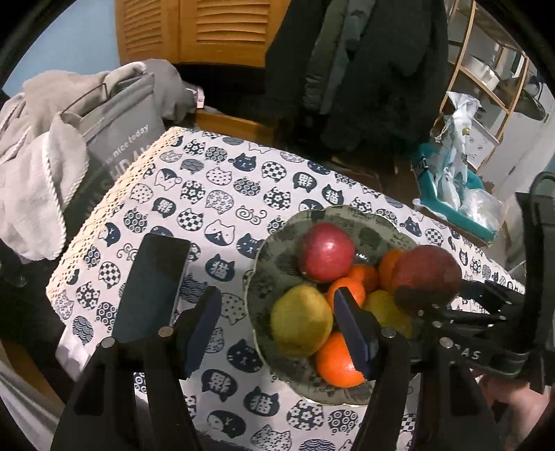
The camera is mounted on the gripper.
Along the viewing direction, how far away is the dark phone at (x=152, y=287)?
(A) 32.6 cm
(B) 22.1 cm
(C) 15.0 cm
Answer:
B
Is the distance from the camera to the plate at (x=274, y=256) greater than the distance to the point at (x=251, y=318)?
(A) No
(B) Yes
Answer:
B
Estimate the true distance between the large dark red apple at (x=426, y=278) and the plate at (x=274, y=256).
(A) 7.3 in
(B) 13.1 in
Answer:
A
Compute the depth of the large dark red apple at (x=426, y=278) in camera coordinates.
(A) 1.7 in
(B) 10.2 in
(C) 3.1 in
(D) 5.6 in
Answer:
D
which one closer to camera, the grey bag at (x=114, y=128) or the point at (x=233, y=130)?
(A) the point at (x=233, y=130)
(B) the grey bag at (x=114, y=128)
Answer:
B
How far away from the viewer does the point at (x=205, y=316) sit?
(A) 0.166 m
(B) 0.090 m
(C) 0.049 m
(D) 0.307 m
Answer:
B
